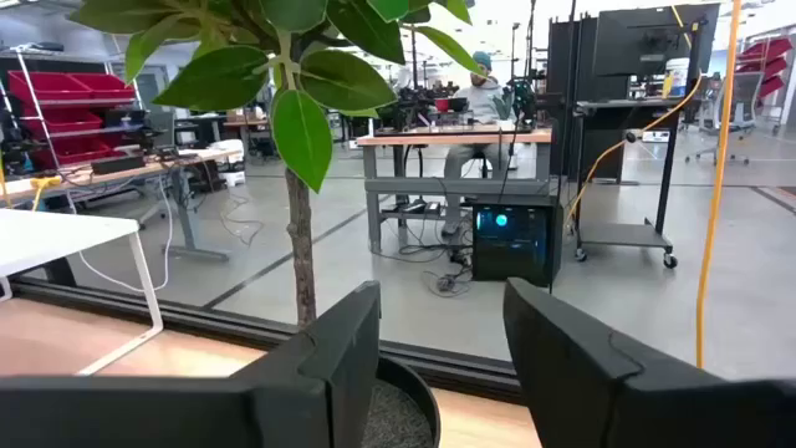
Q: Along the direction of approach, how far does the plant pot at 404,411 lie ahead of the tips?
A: 8.4 cm.
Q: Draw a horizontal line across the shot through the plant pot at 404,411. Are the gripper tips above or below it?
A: Above.
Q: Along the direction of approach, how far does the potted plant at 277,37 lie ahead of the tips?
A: 5.4 cm.
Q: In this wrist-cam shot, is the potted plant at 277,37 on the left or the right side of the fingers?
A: Left.
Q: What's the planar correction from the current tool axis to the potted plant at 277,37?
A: Left 5.2 cm, up 6.8 cm.
